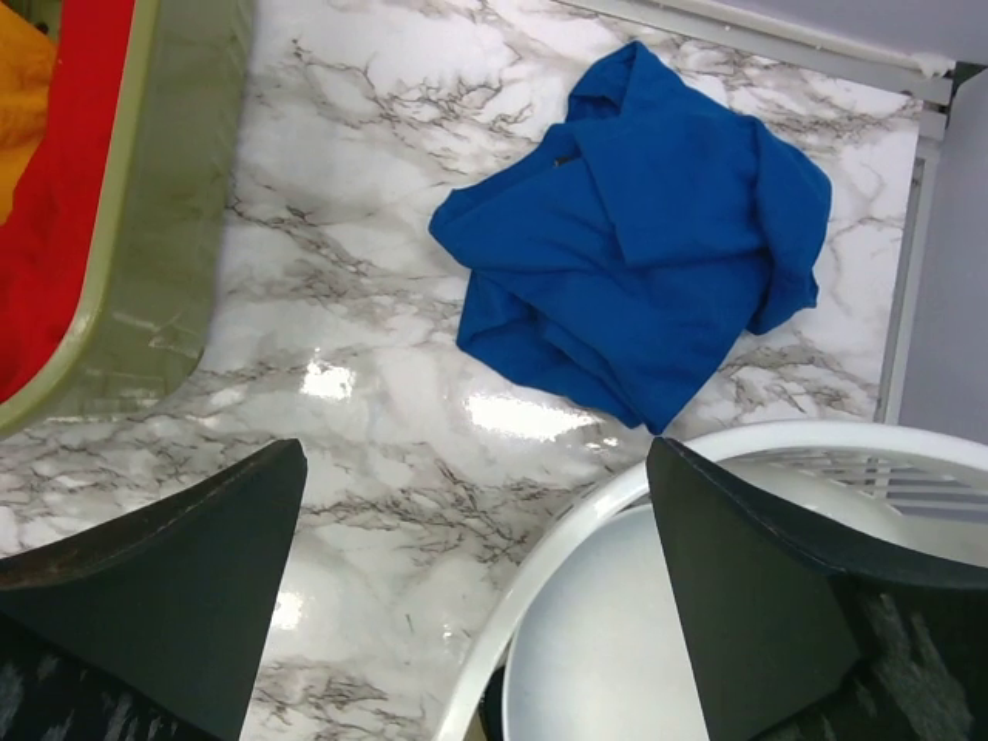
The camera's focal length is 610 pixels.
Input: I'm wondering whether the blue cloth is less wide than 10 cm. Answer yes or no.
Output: no
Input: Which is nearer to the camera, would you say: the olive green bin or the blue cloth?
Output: the olive green bin
